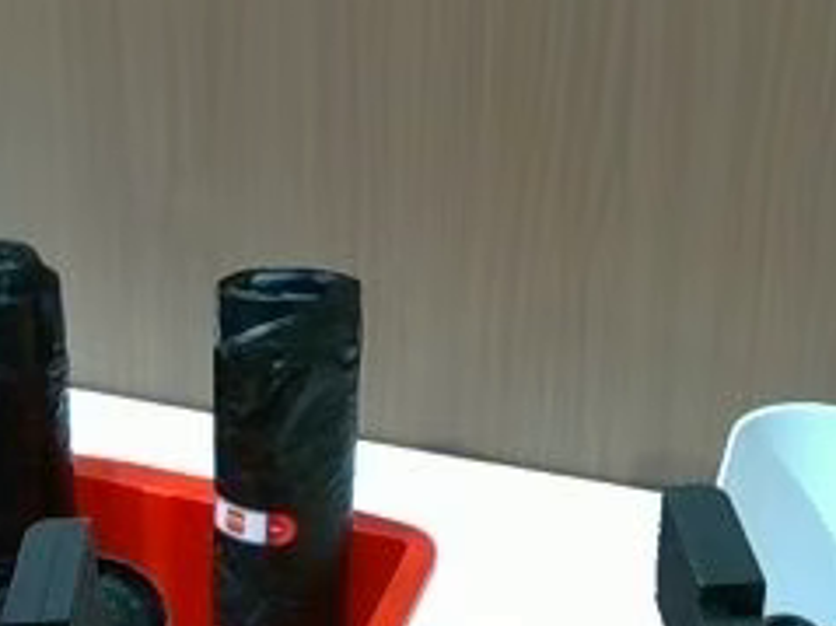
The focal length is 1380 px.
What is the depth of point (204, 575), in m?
0.489
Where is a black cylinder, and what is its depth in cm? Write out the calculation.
Location: (288, 354)
Edge pixels: (218, 521), (348, 521)
Size in the image = 348 - 218 = 130 px
Physical size ~ 4.1 cm
Depth = focal length * physical size / size in the image = 1380 * 4.1 / 130 = 43.5 cm
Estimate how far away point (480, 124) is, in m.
0.591
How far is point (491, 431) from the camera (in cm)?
63.5
